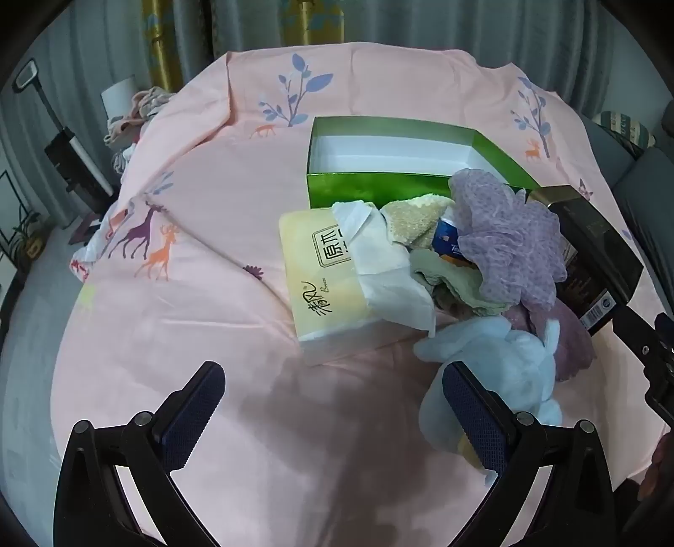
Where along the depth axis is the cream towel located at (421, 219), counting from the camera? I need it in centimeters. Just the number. 20
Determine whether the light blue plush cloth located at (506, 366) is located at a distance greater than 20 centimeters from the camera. No.
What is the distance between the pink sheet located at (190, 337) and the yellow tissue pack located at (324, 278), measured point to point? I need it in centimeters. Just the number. 13
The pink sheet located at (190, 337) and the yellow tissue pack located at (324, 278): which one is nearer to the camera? yellow tissue pack
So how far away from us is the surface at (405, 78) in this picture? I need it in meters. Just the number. 0.41
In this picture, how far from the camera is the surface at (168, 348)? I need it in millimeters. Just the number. 190
